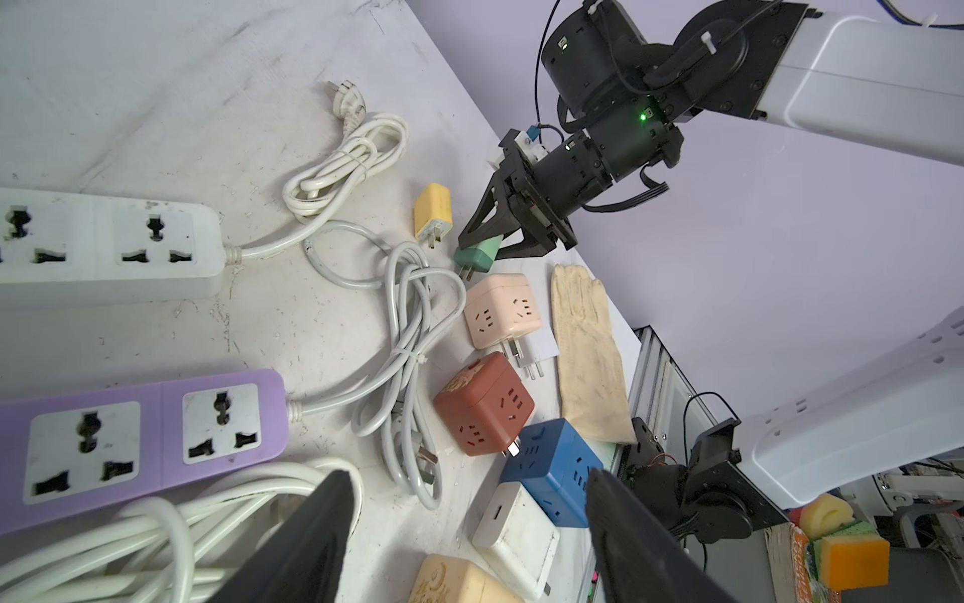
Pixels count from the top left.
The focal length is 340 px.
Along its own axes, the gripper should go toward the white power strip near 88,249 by 20.1 centimeters to the left and 3.0 centimeters up.
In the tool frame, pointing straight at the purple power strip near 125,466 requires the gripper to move down.
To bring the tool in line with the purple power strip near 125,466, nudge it left.
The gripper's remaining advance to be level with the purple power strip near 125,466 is 4.1 centimeters.
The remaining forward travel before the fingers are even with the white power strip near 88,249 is 10.5 centimeters.
